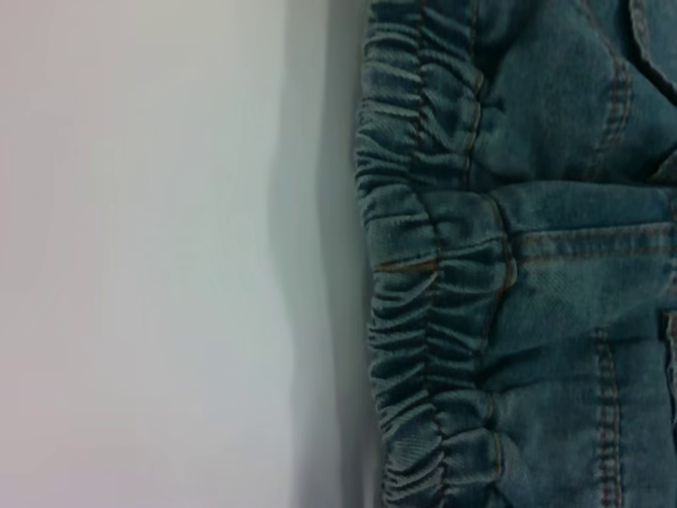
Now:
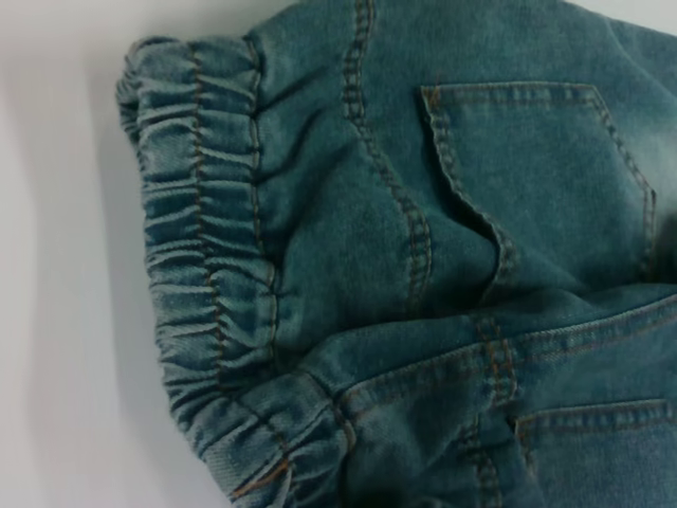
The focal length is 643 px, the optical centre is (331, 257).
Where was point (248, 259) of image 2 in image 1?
[460, 60]
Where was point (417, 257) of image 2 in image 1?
[616, 104]
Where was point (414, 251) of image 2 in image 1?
[614, 97]
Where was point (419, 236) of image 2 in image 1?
[621, 83]
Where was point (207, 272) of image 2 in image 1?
[419, 62]
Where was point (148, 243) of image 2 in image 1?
[371, 20]
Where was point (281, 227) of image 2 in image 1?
[496, 42]
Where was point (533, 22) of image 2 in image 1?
out of view
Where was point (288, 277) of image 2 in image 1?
[498, 85]
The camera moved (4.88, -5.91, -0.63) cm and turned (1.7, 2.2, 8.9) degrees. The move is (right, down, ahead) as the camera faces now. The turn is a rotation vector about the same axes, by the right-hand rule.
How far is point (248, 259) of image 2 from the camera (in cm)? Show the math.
Match in image 1: (460, 60)
Lens distortion: small
Without the rotation = (460, 60) rotated by (-1.7, -2.2, -8.9) degrees = (404, 66)
Parallax in y = 66 − 259 = -193 px
Pixels from centre = 66 − 257 = -191 px
Depth = (focal length × move down − pixels from centre × move ahead) / parallax = (643 × (-5.91) − (-191) × (-0.63)) / (-193) = (-3800.13 − 120.33) / (-193) = -3920.46 / (-193) = 20.3 cm
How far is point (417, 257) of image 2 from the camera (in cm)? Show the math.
Match in image 1: (616, 104)
Lens distortion: small
Without the rotation = (616, 104) rotated by (-1.7, -2.2, -8.9) degrees = (560, 87)
Parallax in y = 87 − 257 = -170 px
Pixels from centre = 87 − 257 = -170 px
Depth = (focal length × move down − pixels from centre × move ahead) / parallax = (643 × (-5.91) − (-170) × (-0.63)) / (-170) = (-3800.13 − 107.1) / (-170) = -3907.23 / (-170) = 23.0 cm
